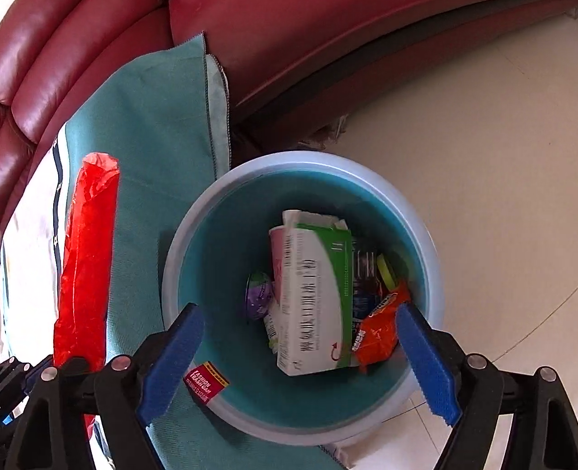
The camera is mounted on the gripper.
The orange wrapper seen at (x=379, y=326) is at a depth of 0.253 m.
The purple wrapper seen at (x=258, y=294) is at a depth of 0.335 m.
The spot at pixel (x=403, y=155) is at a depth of 0.606 m.
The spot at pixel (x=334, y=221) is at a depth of 0.282 m.
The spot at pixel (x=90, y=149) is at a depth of 0.258 m.
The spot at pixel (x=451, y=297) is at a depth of 0.513 m.
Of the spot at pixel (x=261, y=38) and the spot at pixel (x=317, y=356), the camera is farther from the spot at pixel (x=261, y=38).
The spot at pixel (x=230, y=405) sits 0.203 m from the camera.
